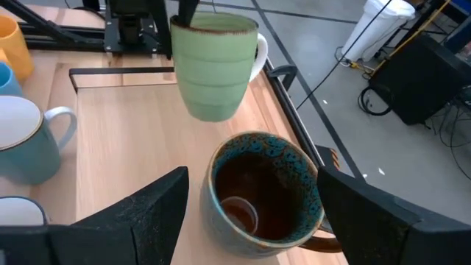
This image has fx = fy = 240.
the pale green ribbed ceramic mug at (215,44) relative to the jaws, all three axes please
Use cm. Just the number. Use signs: + is right and up and forward.

-2.8, 5.6, 13.1

For the handle at (61,110), what's the left/right correction for the gripper? Use cm. Just the number. Count right as positive.

-27.4

How much do the fingers need to go left or right to get in line with the dark mug at (262,171)? Use cm. Just the number. Positive means right.

1.8

